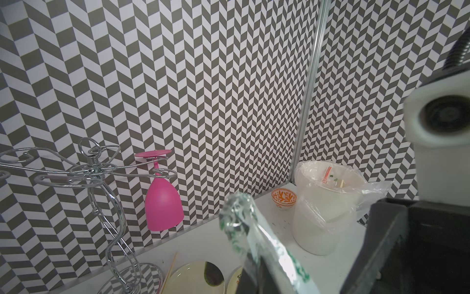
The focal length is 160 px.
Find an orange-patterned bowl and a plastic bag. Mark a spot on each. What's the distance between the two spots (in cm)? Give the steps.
Orange-patterned bowl: pixel (284, 197), depth: about 71.4 cm
Plastic bag: pixel (286, 266), depth: about 6.5 cm
Difference in the image plane: about 18.6 cm
Depth difference = 71.4 - 6.5 = 64.9 cm
Straight-line distance = sqrt(difference in the image plane^2 + depth difference^2) = sqrt(18.6^2 + 64.9^2) = 67.5 cm
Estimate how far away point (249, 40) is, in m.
0.506
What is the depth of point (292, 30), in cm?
59.3
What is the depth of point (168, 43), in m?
0.387
